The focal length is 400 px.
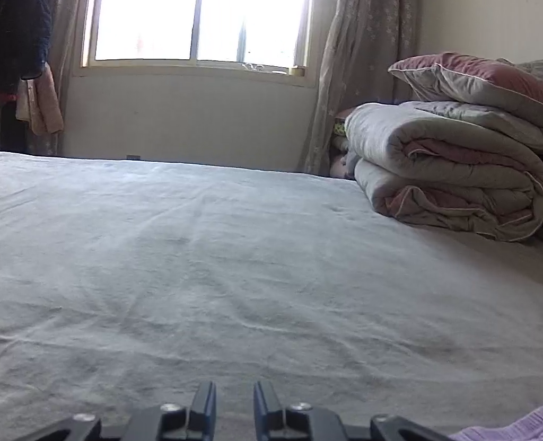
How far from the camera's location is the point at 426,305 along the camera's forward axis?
455 millimetres

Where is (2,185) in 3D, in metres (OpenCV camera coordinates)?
(-0.666, -0.120, 0.832)

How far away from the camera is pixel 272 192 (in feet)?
3.29

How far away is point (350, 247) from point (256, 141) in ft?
6.00

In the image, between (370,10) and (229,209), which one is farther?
(370,10)

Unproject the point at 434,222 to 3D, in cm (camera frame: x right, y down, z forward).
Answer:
(39.1, -0.8, 89.9)

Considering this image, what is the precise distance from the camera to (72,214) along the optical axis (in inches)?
25.14

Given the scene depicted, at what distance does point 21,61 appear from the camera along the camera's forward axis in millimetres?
1754

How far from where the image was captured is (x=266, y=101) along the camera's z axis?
2345 millimetres

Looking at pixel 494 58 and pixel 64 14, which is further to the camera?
pixel 64 14

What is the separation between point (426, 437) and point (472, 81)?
1.06 meters

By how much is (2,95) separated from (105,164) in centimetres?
127.0

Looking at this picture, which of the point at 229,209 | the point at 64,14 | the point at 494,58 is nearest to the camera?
the point at 229,209

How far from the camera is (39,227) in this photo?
0.55 m

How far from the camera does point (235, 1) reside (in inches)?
90.65

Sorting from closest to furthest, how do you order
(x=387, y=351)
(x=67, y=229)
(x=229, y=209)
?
(x=387, y=351)
(x=67, y=229)
(x=229, y=209)

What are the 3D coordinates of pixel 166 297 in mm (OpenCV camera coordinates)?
(-105, 76, 384)

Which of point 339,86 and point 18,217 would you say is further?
point 339,86

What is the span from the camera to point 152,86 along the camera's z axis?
7.421ft

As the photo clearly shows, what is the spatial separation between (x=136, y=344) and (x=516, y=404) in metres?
0.34

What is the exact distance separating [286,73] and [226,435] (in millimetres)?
2391

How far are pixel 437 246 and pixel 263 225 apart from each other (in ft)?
1.13

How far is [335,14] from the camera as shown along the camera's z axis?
208.4 cm
